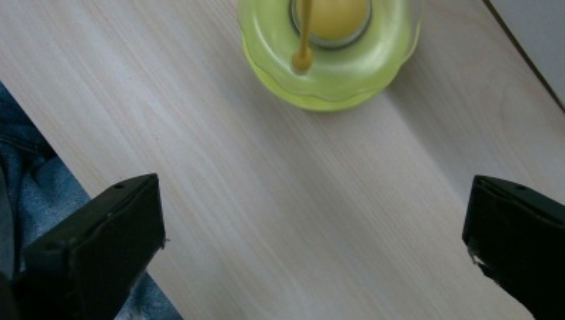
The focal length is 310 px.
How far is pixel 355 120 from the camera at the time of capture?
0.196 m

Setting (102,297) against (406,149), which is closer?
(102,297)

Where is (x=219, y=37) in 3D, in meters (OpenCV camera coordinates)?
(-0.039, -0.077, 0.196)

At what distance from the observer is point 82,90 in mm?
201

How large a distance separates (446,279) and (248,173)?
0.146 metres

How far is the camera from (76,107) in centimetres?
20.1

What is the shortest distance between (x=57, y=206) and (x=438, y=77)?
281mm

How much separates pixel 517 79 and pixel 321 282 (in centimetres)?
17.8

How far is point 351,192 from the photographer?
0.198m

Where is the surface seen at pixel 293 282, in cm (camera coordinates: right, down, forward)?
(0.8, 8.0, 20.1)

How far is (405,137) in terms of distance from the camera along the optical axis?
195 mm

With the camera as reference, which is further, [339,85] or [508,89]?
[508,89]

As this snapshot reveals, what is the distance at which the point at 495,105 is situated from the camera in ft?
0.632

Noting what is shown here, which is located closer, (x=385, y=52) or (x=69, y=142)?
(x=385, y=52)

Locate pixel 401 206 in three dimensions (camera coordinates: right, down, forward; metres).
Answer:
(0.076, 0.030, 0.197)

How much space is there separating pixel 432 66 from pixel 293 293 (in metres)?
0.170

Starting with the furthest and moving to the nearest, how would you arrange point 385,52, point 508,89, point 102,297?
point 508,89 → point 385,52 → point 102,297

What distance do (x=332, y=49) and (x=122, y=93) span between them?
0.138 meters

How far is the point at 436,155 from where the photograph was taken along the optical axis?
0.641 ft

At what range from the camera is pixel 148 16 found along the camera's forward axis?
197 millimetres

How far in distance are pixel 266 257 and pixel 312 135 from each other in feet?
0.278

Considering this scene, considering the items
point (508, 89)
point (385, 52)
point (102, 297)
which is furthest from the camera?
point (508, 89)

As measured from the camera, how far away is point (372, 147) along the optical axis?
0.196 m
